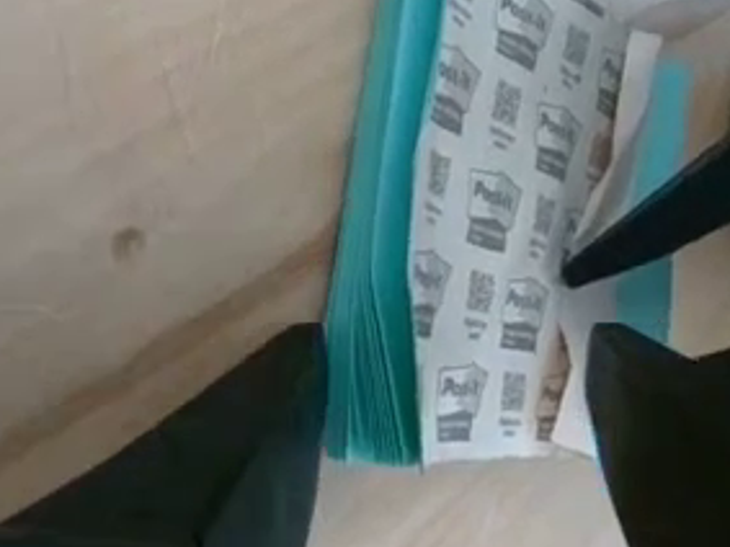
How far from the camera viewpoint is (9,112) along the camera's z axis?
0.247 ft

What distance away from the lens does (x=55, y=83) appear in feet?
0.255

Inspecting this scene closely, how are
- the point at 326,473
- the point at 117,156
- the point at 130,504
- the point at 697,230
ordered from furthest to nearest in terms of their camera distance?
the point at 697,230 → the point at 326,473 → the point at 117,156 → the point at 130,504

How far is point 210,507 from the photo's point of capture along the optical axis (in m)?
0.062

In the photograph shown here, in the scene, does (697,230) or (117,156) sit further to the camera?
(697,230)

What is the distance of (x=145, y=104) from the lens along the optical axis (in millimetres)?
85

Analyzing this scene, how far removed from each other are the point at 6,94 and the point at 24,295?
0.061 ft

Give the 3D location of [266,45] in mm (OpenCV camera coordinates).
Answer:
(-11, -26, 94)

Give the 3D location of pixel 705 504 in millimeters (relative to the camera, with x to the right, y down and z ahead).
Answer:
(31, 21, 77)

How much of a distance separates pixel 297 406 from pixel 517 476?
6.9 centimetres

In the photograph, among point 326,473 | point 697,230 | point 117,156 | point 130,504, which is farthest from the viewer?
point 697,230

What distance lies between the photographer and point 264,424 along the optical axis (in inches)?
3.03

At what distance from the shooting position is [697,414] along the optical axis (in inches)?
3.11

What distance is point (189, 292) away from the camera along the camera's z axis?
3.63 inches

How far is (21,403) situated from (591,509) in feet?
0.391

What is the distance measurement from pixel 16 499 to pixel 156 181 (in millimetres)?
33

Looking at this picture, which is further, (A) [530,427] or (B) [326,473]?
(A) [530,427]

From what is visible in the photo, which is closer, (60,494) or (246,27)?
(60,494)

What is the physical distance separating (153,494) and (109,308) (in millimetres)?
27

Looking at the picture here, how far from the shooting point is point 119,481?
66mm

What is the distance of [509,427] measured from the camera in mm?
139

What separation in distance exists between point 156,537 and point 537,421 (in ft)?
0.317

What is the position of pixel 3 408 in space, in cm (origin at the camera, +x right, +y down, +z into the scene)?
(-3.1, 1.2, 7.4)
